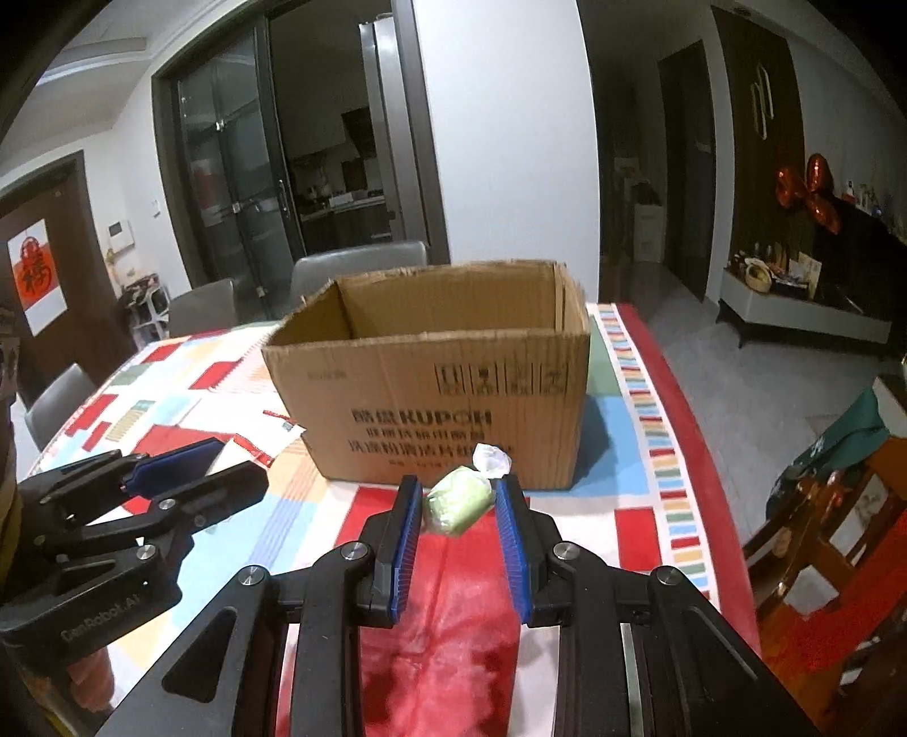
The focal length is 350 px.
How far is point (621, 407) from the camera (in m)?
0.353
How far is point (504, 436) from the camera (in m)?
0.243
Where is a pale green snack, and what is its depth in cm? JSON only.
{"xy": [461, 497], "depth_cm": 11.7}
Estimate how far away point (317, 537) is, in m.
0.268
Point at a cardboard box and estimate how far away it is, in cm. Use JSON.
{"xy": [398, 369], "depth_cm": 22.0}
